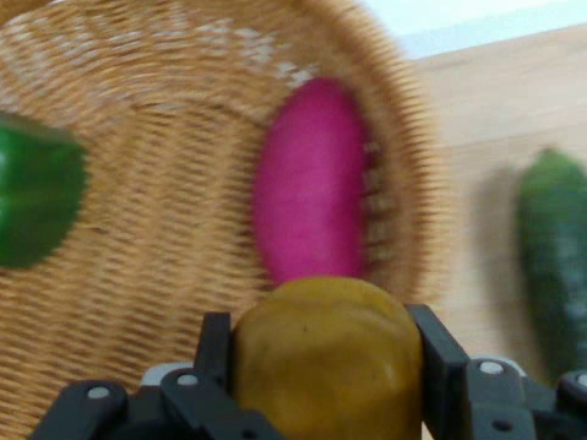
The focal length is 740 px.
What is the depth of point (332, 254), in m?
0.299
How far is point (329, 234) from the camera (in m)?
0.298
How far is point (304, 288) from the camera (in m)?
0.175
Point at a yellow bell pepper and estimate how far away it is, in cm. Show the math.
Location: (330, 354)
Edge pixels: (233, 368), (422, 368)
Size in pixels = 422 - 233 = 189 px
True size ≈ 4.1 cm
Depth = focal length · true size / size in pixels = 740 · 4.1 / 189 = 16.1 cm
